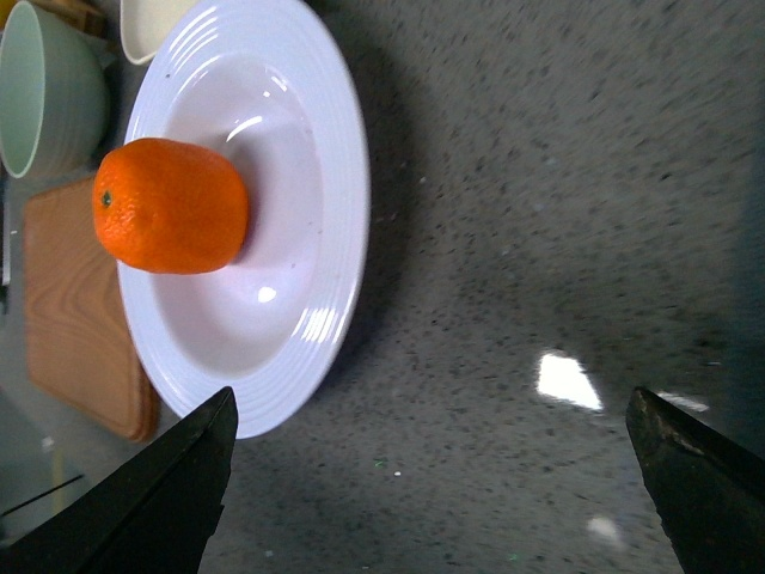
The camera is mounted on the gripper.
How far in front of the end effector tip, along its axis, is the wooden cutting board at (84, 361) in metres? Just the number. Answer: 0.268
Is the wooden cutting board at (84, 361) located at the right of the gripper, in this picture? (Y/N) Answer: N
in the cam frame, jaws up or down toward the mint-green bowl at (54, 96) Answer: up
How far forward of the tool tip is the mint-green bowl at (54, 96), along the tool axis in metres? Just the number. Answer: 0.299
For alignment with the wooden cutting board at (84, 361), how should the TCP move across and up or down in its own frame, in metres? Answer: left 0.284, then down 0.203
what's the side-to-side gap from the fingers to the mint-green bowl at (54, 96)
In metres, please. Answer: left 0.253
